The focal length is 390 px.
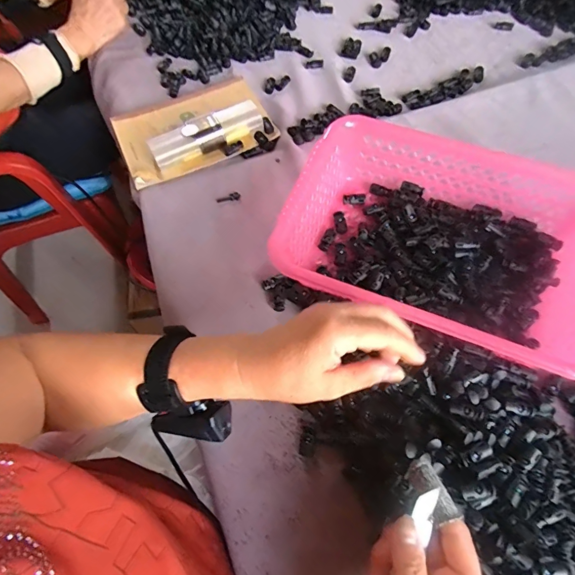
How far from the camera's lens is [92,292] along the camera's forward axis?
125.8 cm

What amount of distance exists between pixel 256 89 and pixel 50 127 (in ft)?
1.281

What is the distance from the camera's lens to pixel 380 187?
0.488 m

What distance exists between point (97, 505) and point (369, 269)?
31.8 cm

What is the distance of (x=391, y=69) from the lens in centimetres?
63.3

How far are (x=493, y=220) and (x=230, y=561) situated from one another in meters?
0.428

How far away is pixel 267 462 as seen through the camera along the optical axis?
36.0 cm

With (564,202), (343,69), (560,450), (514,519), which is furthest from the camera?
(343,69)

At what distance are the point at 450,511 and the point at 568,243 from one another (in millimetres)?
321

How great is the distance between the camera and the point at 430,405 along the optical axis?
13.88 inches

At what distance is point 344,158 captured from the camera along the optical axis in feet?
1.555

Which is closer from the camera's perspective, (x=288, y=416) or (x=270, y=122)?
(x=288, y=416)

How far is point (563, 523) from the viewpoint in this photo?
1.069ft

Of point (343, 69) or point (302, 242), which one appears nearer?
point (302, 242)

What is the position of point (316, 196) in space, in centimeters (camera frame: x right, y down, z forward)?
(3.2, -9.9, 43.4)

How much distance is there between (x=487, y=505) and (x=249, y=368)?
22.5 cm

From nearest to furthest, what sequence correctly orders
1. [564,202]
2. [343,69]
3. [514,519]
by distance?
[514,519] < [564,202] < [343,69]

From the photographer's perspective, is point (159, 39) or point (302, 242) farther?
point (159, 39)

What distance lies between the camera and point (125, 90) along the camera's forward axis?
640 millimetres

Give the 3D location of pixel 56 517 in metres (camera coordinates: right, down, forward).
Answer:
(-0.118, 0.117, 0.196)

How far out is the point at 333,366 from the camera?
0.294m

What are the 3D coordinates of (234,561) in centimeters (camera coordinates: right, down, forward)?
(-4.5, 23.1, 32.6)

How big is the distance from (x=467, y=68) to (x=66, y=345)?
2.225 ft
